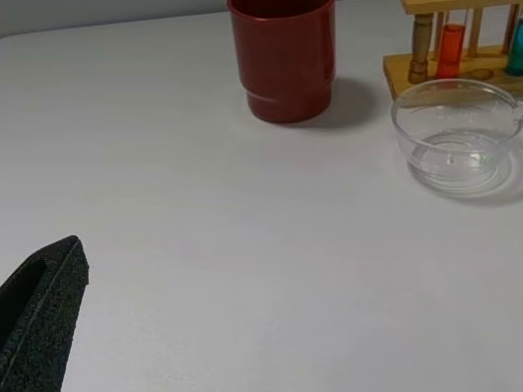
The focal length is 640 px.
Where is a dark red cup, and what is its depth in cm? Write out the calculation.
Pixel: (281, 79)
Endpoints: (235, 48), (333, 48)
Apparent size = 333 - 235 = 98 px
Real size ≈ 7.3 cm
Depth = focal length * real size / apparent size = 640 * 7.3 / 98 = 47.7 cm
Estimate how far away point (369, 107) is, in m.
0.504
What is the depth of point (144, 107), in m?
0.534
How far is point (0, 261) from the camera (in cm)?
41.8
